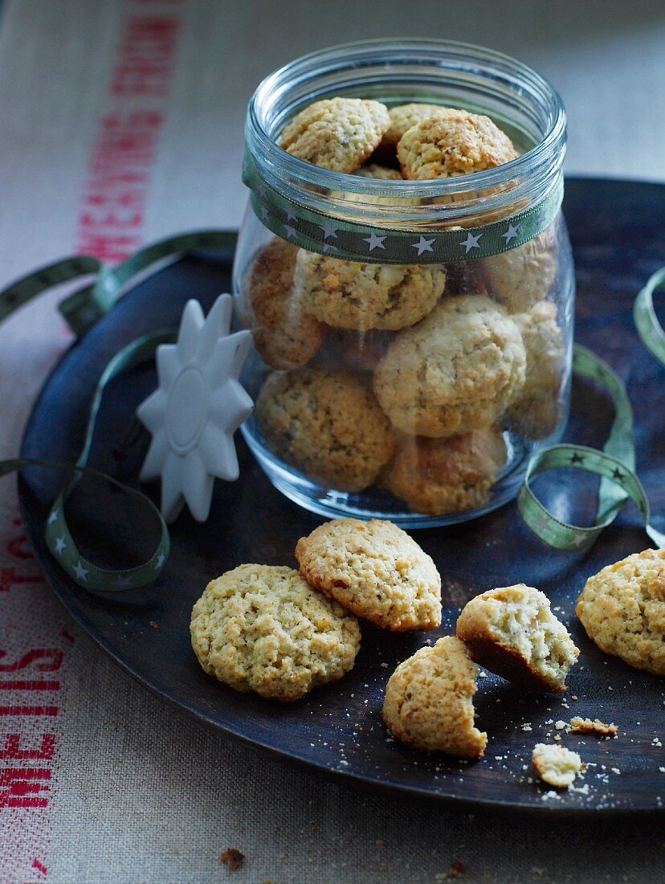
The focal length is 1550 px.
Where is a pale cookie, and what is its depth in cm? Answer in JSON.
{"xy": [271, 632], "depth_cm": 43.4}
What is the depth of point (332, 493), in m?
0.49
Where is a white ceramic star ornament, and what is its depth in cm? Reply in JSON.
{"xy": [196, 409], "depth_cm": 49.3}
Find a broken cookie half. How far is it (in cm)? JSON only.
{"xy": [519, 637], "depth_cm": 42.4}
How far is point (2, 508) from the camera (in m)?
0.53
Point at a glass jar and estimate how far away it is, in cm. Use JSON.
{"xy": [406, 294], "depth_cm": 45.0}
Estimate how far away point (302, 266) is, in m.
0.46
